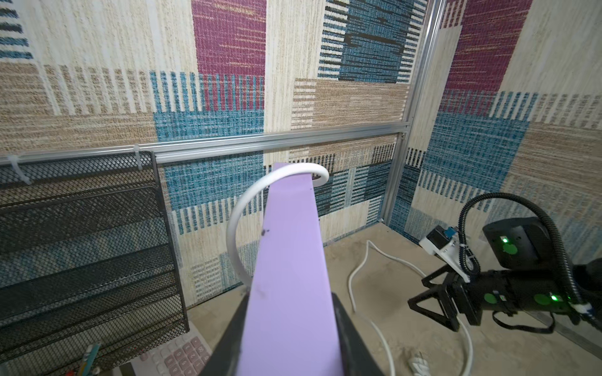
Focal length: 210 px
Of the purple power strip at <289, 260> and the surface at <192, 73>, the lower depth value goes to the purple power strip at <289, 260>.
